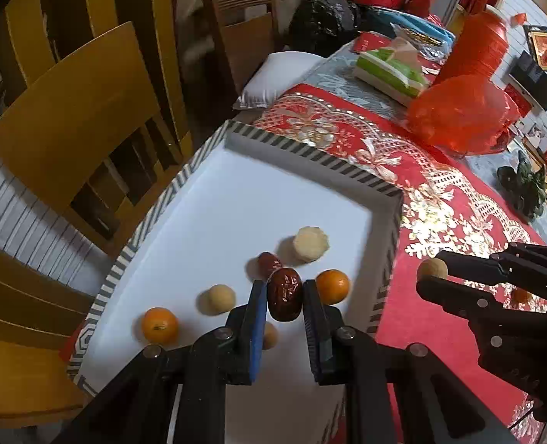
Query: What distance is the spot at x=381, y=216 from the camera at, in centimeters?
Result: 25.5 centimeters
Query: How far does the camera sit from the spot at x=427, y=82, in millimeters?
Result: 357 millimeters
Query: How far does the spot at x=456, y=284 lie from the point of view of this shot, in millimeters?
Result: 107 millimeters
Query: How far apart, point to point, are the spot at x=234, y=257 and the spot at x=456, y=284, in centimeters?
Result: 18.7 centimeters
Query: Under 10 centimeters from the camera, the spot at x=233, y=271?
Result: no
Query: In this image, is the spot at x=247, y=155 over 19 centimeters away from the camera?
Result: yes
